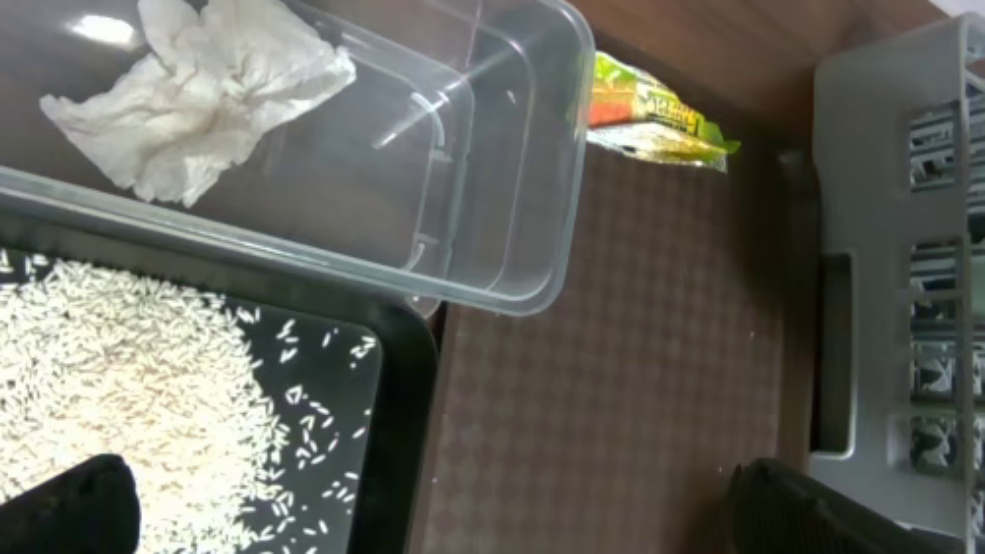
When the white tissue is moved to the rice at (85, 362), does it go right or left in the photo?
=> left
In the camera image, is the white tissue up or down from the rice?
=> up
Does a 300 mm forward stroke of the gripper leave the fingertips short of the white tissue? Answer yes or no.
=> No
